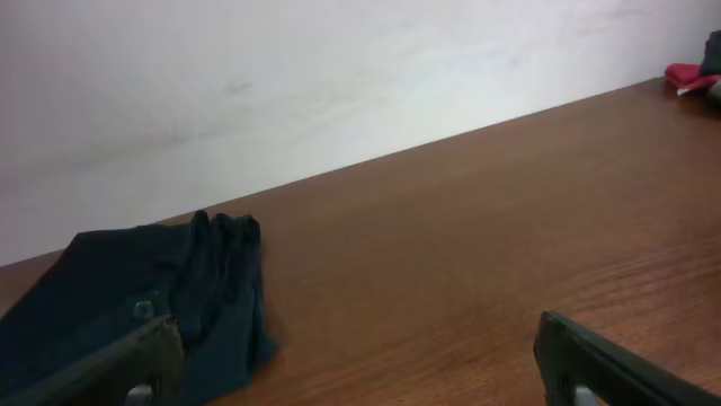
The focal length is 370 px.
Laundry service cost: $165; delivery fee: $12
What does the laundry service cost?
The laundry service costs $165.
What distance is the white wall at (337,68) from the camera at?
564 mm
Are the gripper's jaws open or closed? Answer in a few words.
open
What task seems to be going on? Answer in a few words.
handling or folding clothes
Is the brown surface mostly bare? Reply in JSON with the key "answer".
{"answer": "yes"}
